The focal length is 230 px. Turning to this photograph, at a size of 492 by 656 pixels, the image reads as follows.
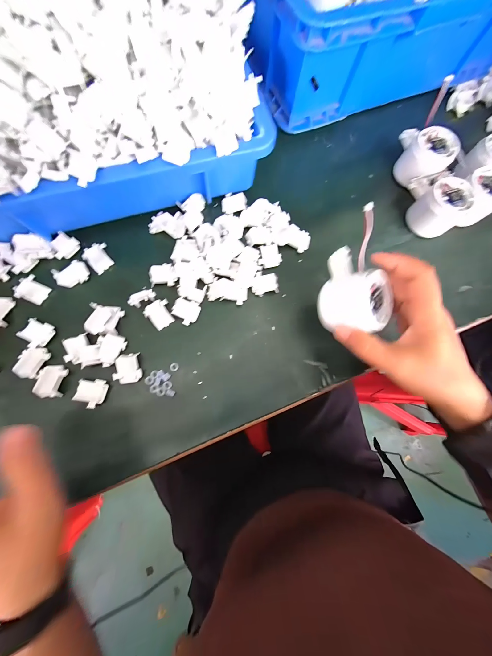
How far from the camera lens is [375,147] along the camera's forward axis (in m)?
0.358

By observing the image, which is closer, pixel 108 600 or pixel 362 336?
pixel 362 336

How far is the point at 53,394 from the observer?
25.5 cm

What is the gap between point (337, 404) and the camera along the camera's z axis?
0.391m

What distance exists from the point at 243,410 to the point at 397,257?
8.72 inches

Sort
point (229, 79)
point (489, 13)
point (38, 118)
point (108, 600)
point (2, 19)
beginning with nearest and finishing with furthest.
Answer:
point (2, 19) → point (38, 118) → point (229, 79) → point (489, 13) → point (108, 600)

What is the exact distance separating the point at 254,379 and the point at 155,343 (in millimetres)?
129

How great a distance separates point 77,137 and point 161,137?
0.074 meters

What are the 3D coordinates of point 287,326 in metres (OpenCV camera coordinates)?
(0.053, -0.001, 0.296)

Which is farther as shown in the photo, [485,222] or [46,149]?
[485,222]

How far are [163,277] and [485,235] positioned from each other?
0.475 meters

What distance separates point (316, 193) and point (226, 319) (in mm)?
233

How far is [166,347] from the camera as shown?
0.279 metres

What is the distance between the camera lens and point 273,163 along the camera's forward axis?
1.140ft

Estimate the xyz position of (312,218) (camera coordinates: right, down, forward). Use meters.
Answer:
(0.095, -0.156, 0.327)

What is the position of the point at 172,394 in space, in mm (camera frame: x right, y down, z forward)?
(-84, 76, 264)

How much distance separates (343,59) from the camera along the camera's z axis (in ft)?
0.951

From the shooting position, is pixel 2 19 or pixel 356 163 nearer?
pixel 2 19

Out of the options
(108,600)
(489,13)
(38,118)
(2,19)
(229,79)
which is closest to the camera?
(2,19)

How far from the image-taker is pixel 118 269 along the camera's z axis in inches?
11.99

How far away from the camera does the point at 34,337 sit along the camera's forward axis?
26.4 cm

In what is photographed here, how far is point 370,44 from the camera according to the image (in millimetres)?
286

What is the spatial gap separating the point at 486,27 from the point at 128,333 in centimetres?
64.4
